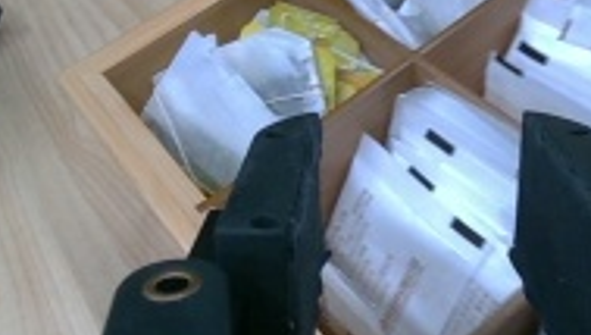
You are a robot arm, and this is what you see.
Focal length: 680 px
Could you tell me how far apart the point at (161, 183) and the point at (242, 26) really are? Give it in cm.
The distance of the point at (161, 183) from the point at (242, 26) is about 7 cm.
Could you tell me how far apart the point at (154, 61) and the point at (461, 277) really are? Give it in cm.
The distance of the point at (154, 61) from the point at (461, 277) is about 12 cm.
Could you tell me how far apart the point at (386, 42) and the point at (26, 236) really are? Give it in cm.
The distance of the point at (386, 42) from the point at (26, 236) is about 17 cm.
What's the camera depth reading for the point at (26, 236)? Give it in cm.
The range from the camera to the point at (26, 236) is 28 cm.
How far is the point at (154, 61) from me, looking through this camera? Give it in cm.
The camera is separated from the point at (154, 61) by 22 cm.
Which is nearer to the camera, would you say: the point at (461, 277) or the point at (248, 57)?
In the comparison between the point at (461, 277) and the point at (248, 57), the closer to the camera is the point at (461, 277).
